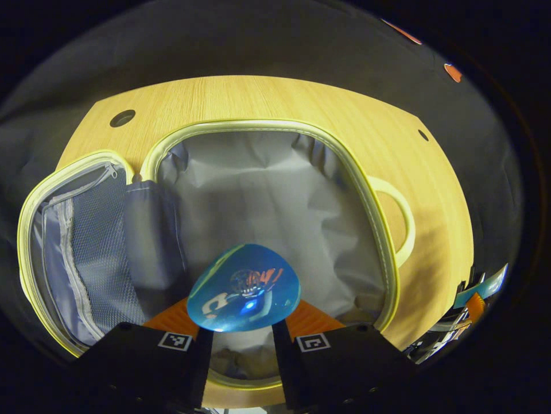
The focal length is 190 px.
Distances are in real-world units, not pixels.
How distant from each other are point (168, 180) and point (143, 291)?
13.9 cm

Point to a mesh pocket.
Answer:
(90,247)

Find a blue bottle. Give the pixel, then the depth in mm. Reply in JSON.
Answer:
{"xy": [244, 296], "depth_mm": 79}

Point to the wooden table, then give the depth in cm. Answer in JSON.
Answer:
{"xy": [233, 98], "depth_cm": 31.0}

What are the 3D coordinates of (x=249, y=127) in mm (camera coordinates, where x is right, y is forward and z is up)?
(-26, 192, 103)

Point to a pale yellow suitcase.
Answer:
(385, 241)

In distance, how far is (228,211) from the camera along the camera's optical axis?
0.204 metres

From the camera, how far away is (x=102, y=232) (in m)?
0.133

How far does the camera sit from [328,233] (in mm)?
221

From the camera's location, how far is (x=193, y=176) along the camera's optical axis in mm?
204

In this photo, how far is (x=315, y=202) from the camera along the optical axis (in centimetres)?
23.1

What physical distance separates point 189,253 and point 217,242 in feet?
0.109

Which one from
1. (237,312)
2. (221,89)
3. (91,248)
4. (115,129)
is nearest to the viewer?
(237,312)

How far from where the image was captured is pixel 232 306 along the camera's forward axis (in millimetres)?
77

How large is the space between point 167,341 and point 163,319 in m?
0.027

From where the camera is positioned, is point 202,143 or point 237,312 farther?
point 202,143

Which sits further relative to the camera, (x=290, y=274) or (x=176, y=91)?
(x=176, y=91)

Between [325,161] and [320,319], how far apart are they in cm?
19.8

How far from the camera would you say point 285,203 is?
0.736 ft

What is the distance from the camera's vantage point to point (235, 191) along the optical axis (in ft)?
0.704

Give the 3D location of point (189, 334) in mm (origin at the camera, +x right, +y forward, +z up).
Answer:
(-40, 63, -74)
